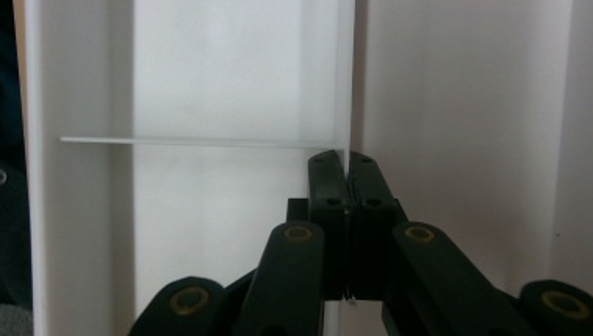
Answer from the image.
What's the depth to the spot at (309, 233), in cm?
7.4 centimetres
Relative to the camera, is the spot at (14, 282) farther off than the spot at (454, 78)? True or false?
true
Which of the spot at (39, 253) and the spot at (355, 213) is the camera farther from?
the spot at (39, 253)
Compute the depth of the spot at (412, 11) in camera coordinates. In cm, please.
16.1 centimetres
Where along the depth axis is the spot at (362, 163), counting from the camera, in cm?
11.5 centimetres
